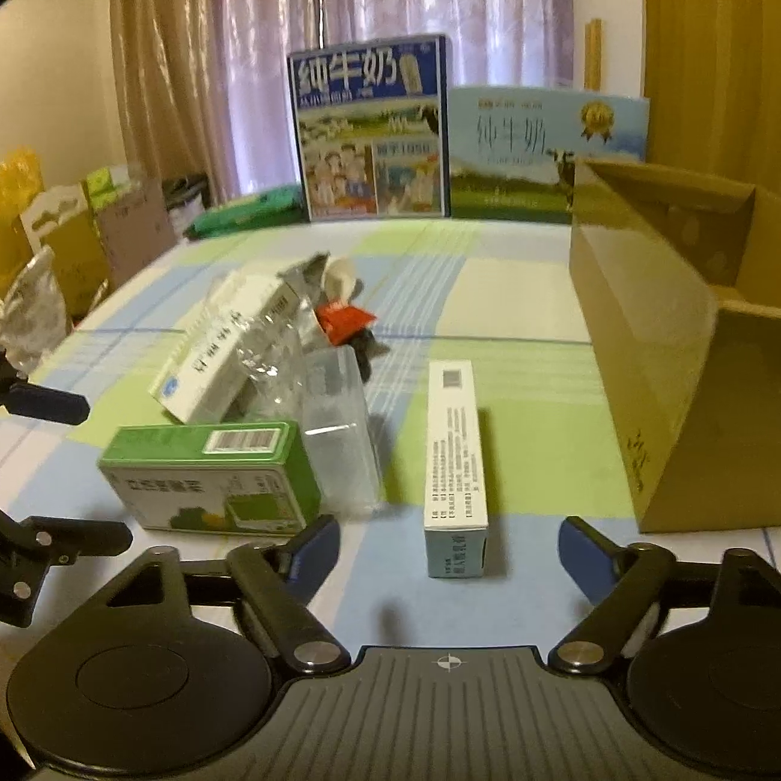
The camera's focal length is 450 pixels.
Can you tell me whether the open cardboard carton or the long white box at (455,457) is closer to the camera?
open cardboard carton
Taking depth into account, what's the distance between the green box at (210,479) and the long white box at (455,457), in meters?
0.118
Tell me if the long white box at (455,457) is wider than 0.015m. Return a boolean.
True
